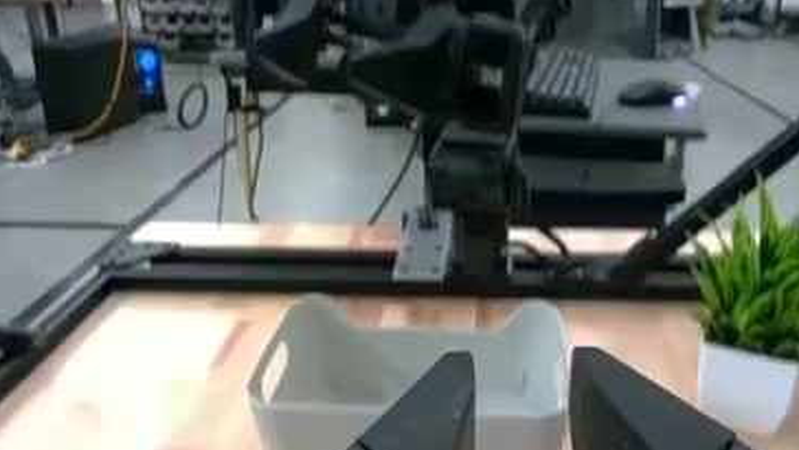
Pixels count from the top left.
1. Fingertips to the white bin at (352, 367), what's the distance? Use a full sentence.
Right now, the white bin at (352, 367) is 44.8 centimeters from the gripper tips.
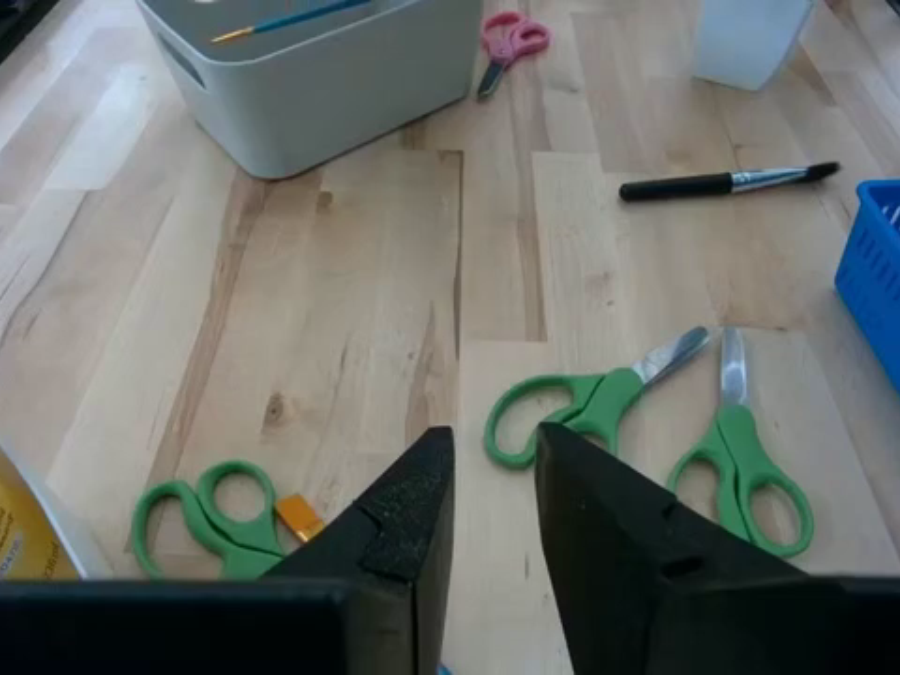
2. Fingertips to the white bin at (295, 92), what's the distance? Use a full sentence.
Right now, the white bin at (295, 92) is 28.7 centimeters from the gripper tips.
